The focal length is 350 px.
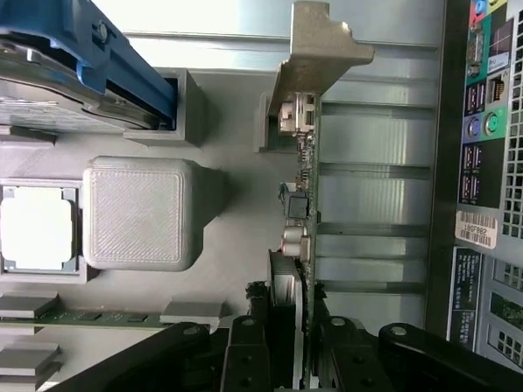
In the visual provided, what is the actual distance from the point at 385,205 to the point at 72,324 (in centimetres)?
20.7

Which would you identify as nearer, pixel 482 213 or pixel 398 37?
pixel 482 213

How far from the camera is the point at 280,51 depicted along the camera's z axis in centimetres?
22.5

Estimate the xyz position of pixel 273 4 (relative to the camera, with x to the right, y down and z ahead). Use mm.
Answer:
(8, -124, 222)

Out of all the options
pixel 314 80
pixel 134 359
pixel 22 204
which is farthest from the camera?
pixel 22 204

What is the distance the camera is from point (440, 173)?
212 mm

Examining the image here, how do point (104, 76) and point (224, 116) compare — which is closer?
point (104, 76)

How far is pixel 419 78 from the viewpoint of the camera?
22.4 cm

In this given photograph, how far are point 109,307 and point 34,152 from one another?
112mm

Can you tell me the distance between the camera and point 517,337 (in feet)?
0.609

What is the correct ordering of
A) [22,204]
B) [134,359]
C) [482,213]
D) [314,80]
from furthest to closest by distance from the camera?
[22,204], [482,213], [314,80], [134,359]

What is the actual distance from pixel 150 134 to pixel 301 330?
12.6cm

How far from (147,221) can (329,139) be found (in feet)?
0.547

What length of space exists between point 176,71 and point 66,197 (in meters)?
0.105

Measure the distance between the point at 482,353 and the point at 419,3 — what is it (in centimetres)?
22.7

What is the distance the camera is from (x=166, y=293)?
0.752 feet

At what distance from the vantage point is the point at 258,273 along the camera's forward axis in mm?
229

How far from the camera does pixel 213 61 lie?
0.226 metres

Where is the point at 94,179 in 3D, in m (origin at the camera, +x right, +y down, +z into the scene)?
(-0.041, -0.004, 0.084)

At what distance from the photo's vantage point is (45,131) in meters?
0.214

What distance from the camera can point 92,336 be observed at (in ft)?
0.754

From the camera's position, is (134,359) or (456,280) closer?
(134,359)

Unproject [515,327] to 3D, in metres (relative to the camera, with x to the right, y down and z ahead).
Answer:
(0.141, 0.073, 0.187)
